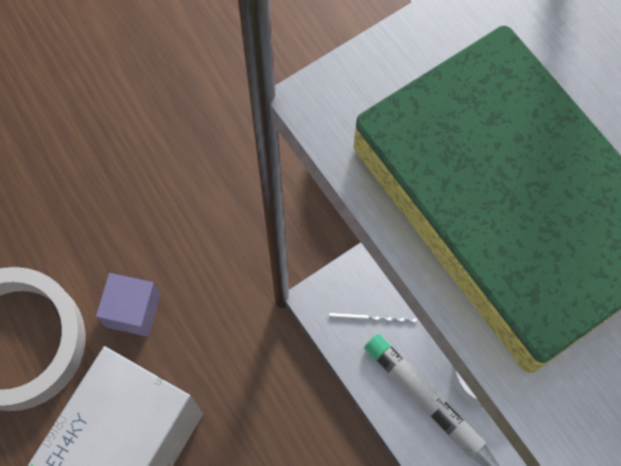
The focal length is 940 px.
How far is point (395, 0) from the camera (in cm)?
76.2
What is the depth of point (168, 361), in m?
0.67
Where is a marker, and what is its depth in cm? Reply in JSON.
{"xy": [430, 401], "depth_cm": 62.4}
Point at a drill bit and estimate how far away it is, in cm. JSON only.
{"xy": [370, 317], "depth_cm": 65.5}
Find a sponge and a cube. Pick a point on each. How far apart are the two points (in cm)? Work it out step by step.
Sponge: at (506, 192), depth ≈ 33.5 cm
Cube: at (128, 304), depth ≈ 64.5 cm
Difference across the image ≈ 20.5 cm
Depth difference = 64.5 − 33.5 = 31.0 cm
Total distance = √(difference across the image² + depth difference²) = √(20.5² + 31.0²) = 37.2 cm
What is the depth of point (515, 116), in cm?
34.5
